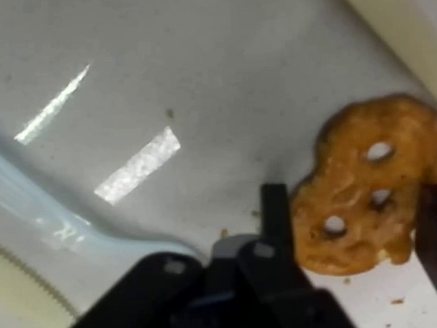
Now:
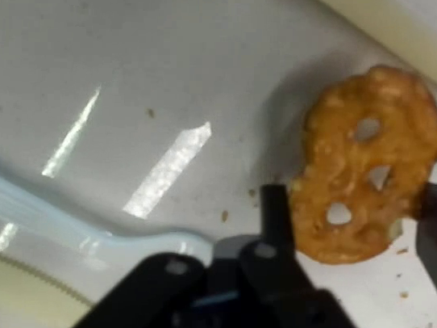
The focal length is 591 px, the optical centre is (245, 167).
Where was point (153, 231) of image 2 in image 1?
[146, 236]
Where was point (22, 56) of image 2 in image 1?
[45, 28]
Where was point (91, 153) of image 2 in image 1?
[98, 143]
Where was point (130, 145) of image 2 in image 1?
[141, 143]
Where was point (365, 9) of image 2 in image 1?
[417, 49]
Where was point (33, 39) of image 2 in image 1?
[62, 11]
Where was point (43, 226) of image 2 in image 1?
[30, 211]
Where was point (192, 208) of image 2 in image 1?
[192, 219]
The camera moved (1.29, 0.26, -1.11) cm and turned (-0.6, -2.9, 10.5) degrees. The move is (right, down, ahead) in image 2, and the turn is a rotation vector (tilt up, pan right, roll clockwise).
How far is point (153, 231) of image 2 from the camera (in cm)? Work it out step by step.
Same point in image 1: (146, 236)
Lens distortion: small
Without the rotation = (146, 236) rotated by (0.6, 2.9, -10.5) degrees = (190, 243)
Parallax in x = 190 - 153 = 37 px
Pixels from centre = 190 - 245 = -55 px
Depth = (focal length * move right - pixels from centre * move ahead) / parallax = (591 * 1.29 - (-55) * (-1.11)) / 37 = (762.39 - 61.05) / 37 = 701.34 / 37 = 19.0 cm
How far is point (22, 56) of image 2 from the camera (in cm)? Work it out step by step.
Same point in image 1: (45, 28)
Lens distortion: small
Without the rotation = (45, 28) rotated by (0.6, 2.9, -10.5) degrees = (55, 59)
Parallax in x = 55 - 22 = 33 px
Pixels from centre = 55 - 245 = -190 px
Depth = (focal length * move right - pixels from centre * move ahead) / parallax = (591 * 1.29 - (-190) * (-1.11)) / 33 = (762.39 - 210.9) / 33 = 551.49 / 33 = 16.7 cm
